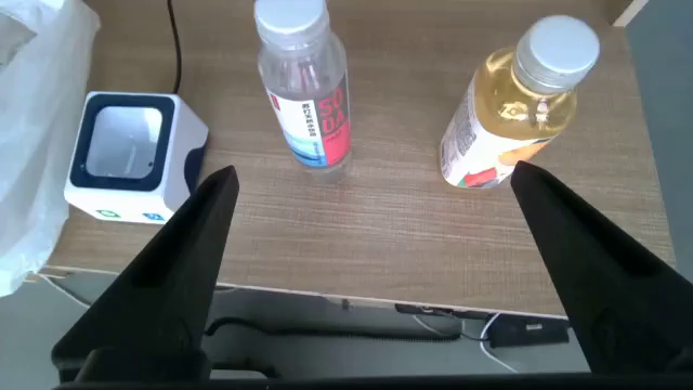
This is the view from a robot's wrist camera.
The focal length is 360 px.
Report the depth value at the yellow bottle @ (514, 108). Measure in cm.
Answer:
The yellow bottle @ (514, 108) sits about 20.2 centimetres away.
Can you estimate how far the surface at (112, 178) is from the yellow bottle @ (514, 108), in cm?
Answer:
Around 32.9 centimetres.
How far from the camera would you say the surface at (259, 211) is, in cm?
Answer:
Looks like 35.6 centimetres.
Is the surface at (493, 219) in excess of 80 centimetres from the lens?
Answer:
No
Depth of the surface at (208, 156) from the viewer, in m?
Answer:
0.378 metres or so.
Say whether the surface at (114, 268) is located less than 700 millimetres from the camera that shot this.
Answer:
Yes
